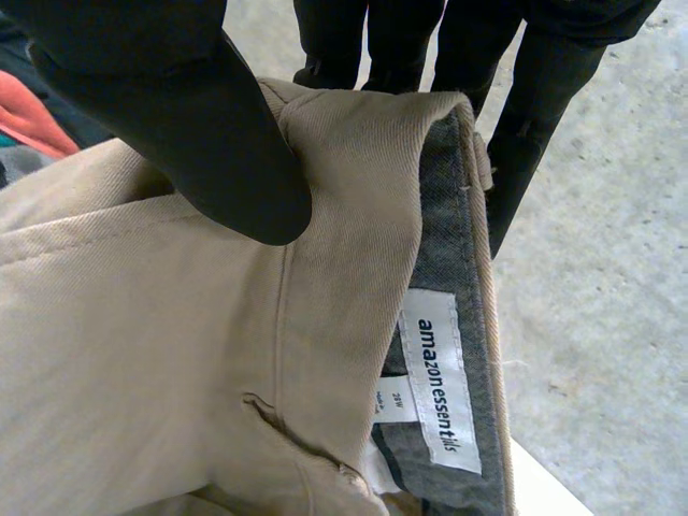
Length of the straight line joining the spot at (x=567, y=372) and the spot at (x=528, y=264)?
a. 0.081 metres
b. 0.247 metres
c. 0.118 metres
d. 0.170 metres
d
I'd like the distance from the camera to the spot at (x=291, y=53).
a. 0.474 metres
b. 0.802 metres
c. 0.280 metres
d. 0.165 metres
b
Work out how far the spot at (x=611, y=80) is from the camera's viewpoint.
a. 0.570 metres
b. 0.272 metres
a
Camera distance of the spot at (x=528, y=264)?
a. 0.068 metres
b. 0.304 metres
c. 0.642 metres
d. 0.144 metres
c
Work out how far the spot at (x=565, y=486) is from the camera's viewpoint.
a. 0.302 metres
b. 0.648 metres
b
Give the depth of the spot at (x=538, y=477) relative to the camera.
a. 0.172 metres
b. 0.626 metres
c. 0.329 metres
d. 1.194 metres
b
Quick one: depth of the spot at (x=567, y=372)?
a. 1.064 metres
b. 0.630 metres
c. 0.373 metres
b
